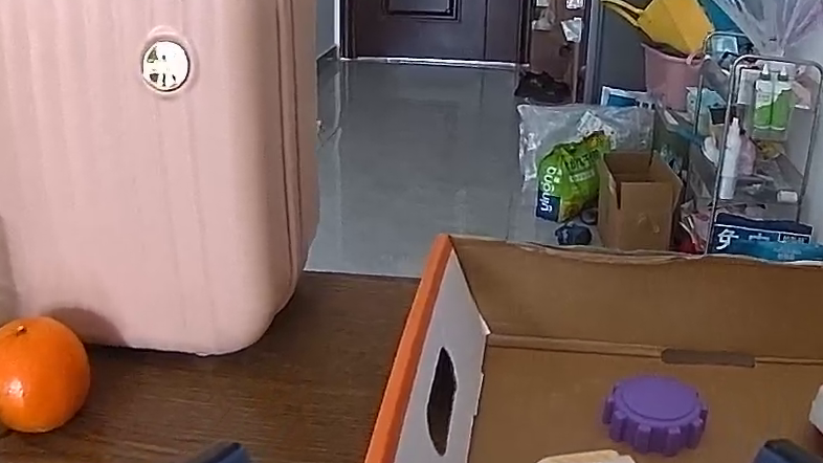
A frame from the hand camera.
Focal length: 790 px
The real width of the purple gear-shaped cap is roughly 5 cm.
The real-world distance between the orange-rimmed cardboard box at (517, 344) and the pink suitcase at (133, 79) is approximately 26 cm.
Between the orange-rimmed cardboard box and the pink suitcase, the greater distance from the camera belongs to the orange-rimmed cardboard box.
